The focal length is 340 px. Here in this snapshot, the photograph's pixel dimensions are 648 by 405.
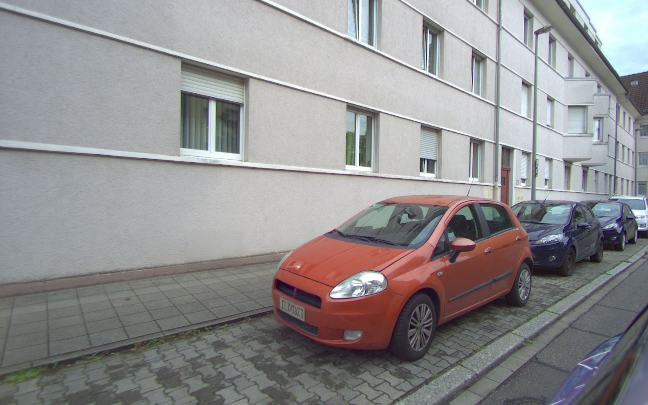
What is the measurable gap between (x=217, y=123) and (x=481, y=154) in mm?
10100

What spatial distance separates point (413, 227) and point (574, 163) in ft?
66.9

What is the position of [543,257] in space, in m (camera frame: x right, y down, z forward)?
(4.25, 1.07, 6.37)

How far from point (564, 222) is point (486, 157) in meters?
4.82

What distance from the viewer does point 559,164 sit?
59.0 feet

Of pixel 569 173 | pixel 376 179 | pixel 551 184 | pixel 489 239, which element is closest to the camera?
pixel 489 239

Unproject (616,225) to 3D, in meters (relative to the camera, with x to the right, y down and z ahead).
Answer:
(8.99, 0.78, 10.14)

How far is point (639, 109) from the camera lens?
109ft

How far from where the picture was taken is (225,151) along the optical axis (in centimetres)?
650

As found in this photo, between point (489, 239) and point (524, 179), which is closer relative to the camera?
point (489, 239)

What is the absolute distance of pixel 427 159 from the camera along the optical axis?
1032cm

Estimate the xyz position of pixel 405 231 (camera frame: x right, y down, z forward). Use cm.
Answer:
(124, 46, 484)

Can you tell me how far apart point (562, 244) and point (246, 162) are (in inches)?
243

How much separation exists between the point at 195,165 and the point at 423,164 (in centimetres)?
707

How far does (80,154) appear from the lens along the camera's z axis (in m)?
4.53

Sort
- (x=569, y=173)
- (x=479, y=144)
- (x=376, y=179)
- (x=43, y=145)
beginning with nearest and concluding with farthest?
(x=43, y=145) < (x=376, y=179) < (x=479, y=144) < (x=569, y=173)

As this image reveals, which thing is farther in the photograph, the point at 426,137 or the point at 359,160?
the point at 426,137

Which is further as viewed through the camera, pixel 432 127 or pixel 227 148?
pixel 432 127

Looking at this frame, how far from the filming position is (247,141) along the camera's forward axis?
6203 millimetres

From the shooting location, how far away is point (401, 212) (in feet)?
16.6

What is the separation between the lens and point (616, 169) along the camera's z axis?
1089 inches

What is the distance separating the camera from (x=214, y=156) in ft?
19.5

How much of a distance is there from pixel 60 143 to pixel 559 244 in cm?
838
